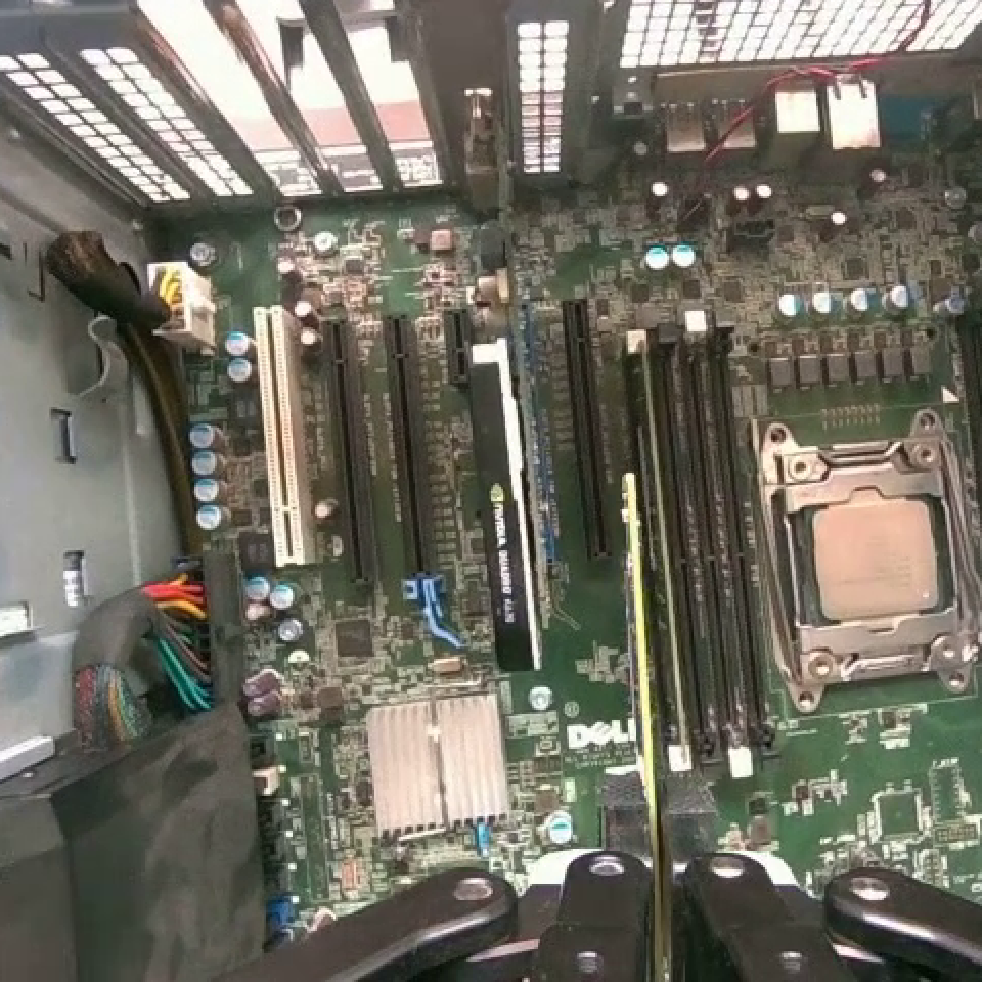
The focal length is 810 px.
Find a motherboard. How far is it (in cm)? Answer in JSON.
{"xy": [692, 387], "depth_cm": 28.4}
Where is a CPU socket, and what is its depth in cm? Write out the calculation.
Location: (874, 584)
Endpoints: (855, 445), (886, 679)
Size in the image = √((886 - 855)² + (679 - 445)²) = 236 px
Physical size ≈ 8.3 cm
Distance = focal length × physical size / size in the image = 810 × 8.3 / 236 = 28.5 cm
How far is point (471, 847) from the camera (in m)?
0.278
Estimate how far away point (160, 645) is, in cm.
23.1
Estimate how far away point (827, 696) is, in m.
0.289
